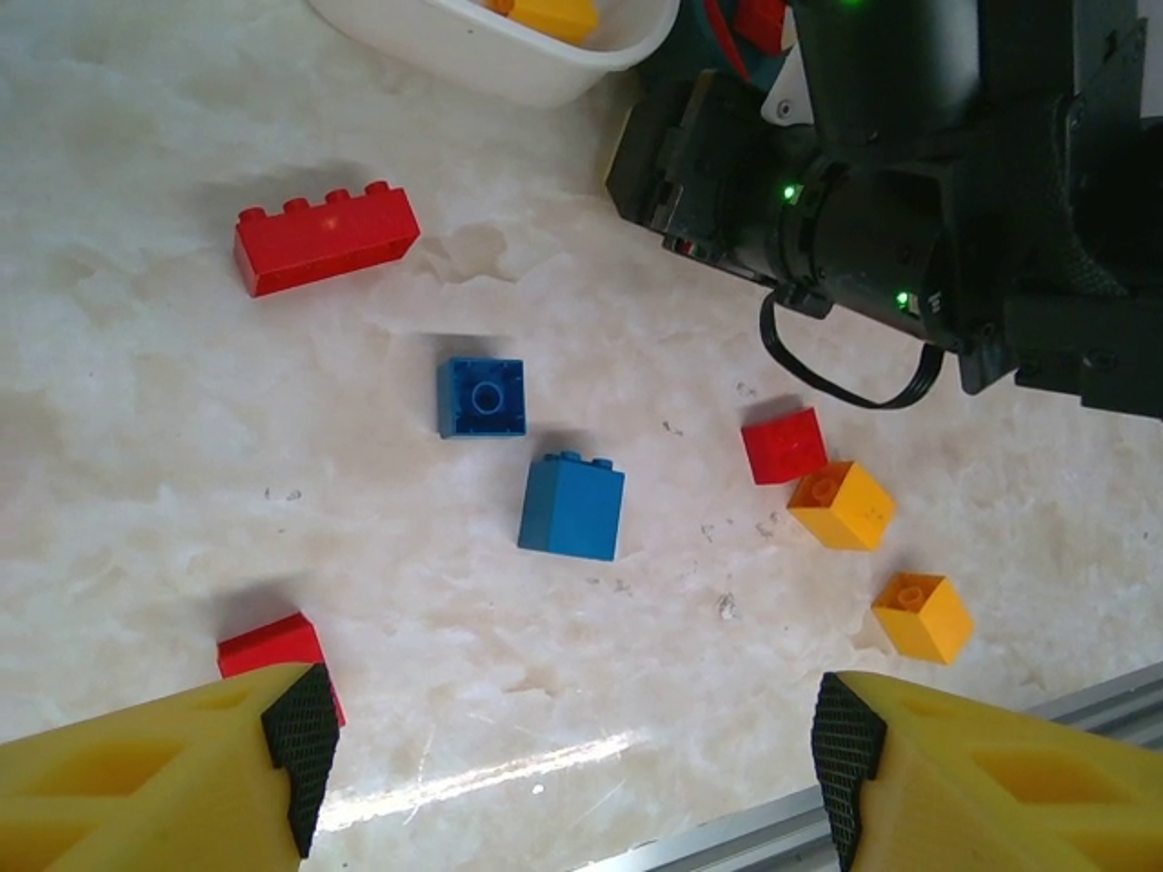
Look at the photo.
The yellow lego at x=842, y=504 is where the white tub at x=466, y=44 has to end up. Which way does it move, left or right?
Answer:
Right
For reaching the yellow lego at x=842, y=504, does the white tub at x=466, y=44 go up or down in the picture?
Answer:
Down
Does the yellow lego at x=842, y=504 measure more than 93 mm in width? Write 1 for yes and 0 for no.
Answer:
0
